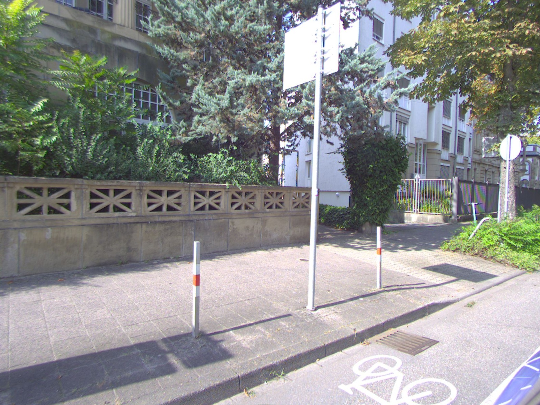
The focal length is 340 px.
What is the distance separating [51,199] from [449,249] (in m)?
8.71

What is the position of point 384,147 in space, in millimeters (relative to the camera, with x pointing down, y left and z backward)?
(-1631, -3540, -10344)

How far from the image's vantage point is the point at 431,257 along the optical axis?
7.61 metres

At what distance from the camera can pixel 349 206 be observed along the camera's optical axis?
12580 millimetres

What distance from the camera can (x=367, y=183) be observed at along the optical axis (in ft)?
34.5

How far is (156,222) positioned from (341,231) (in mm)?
6708

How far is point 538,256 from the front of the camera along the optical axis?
7721 mm

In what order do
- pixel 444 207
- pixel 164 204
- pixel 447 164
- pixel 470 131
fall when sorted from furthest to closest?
1. pixel 470 131
2. pixel 447 164
3. pixel 444 207
4. pixel 164 204

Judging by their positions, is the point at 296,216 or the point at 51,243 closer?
the point at 51,243

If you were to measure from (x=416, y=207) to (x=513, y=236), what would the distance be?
9.97m

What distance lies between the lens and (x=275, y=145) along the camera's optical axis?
9.12m

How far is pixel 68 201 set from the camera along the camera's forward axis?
16.9 ft

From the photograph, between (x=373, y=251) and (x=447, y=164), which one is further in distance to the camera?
(x=447, y=164)

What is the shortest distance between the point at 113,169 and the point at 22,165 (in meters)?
1.33

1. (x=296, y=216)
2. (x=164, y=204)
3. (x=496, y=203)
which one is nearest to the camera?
(x=164, y=204)

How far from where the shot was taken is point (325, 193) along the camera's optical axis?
24.8 m

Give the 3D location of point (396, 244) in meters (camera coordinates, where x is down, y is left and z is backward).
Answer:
(1.08, -3.34, -8.95)

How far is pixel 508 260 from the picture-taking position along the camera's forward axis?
7632 mm

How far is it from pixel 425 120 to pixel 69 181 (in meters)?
26.5

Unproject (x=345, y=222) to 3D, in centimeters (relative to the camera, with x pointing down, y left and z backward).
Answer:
(69, -267, -1183)

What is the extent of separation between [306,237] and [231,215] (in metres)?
2.52

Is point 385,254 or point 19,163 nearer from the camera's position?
point 19,163

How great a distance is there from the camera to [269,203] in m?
7.89
